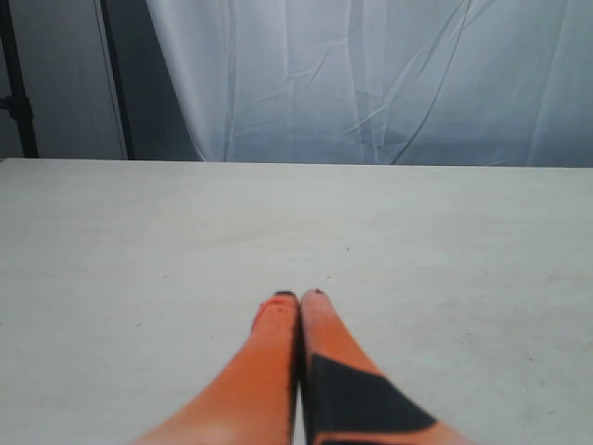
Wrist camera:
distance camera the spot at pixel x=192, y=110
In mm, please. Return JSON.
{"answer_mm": 741}

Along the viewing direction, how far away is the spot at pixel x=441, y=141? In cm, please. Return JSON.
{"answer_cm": 77.5}

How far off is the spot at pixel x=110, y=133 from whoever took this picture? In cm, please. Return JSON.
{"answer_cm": 107.3}

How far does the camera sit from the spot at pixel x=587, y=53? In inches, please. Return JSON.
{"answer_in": 27.5}

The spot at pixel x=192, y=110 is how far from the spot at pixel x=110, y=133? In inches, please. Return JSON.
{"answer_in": 16.7}

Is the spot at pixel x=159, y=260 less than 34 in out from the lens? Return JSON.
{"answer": true}

